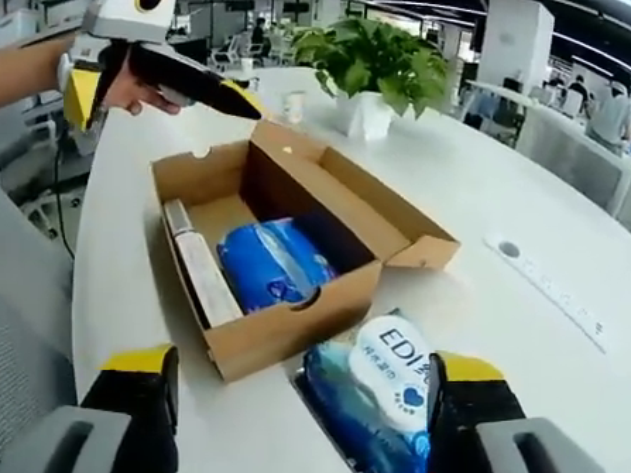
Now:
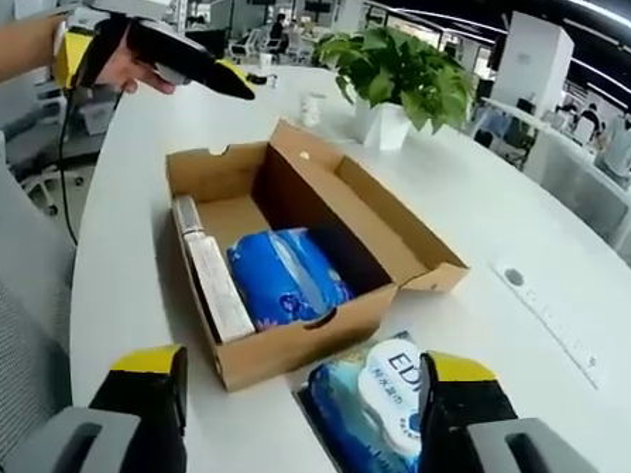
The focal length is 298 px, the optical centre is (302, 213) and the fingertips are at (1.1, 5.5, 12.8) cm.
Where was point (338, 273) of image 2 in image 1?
[324, 256]
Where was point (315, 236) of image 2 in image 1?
[300, 224]
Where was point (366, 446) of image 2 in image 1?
[364, 426]
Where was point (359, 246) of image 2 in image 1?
[343, 229]
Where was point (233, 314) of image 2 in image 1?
[223, 303]
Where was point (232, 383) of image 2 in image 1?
[228, 372]
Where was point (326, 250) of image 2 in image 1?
[311, 237]
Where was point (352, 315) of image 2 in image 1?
[339, 295]
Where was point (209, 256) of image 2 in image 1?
[198, 252]
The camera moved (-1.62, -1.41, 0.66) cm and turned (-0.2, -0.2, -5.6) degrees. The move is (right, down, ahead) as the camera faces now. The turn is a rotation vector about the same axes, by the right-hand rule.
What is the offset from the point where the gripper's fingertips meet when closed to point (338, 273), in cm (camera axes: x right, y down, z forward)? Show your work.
Match in image 1: (324, 256)
Lens distortion: small
Corrected for the turn = (324, 256) rotated by (0.2, 0.2, 5.6) degrees = (321, 257)
Shift in x = 321 - 338 = -17 px
Pixels from centre = 321 - 302 = 19 px
Depth = (focal length · move right - pixels from centre · move ahead) / shift = (298 · (-1.62) - 19 · 0.66) / (-17) = (-482.76 - 12.54) / (-17) = -495.3 / (-17) = 29.1 cm
Right of the camera = (x - centre x) · depth / focal length = (338 - 302) · 29.1 / 298 = 3.5 cm
Down from the camera = (y - centre y) · depth / focal length = (273 - 213) · 29.1 / 298 = 5.9 cm
Offset = (right, down, depth) - fingertips = (3.5, 5.9, 29.1) - (1.1, 5.5, 12.8) = (2.4, 0.4, 16.3) cm
Between the fingers? no
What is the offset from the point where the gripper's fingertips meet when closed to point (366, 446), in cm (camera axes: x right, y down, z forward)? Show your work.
Match in image 1: (364, 426)
Lens distortion: too large to triangulate
Depth ≈ 16.2 cm
Right of the camera ≈ 4.5 cm
Down from the camera ≈ 16.7 cm
Offset = (right, down, depth) - fingertips = (4.5, 16.7, 16.2) - (1.1, 5.5, 12.8) = (3.4, 11.2, 3.4) cm
Between the fingers? no
